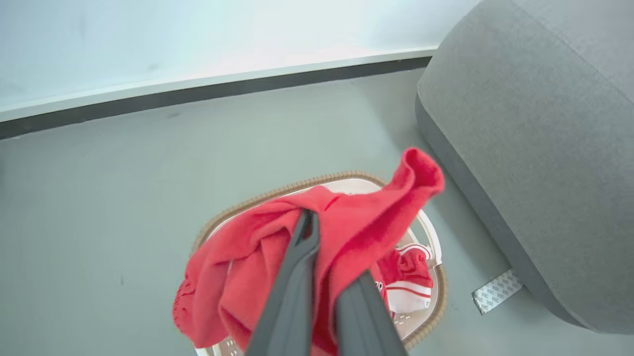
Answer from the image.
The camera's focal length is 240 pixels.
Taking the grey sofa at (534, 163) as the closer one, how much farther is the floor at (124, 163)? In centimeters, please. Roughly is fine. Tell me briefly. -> About 14 centimeters further away.
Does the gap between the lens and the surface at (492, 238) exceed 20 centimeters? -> Yes
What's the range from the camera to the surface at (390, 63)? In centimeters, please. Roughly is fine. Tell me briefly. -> The surface at (390, 63) sits about 71 centimeters away.
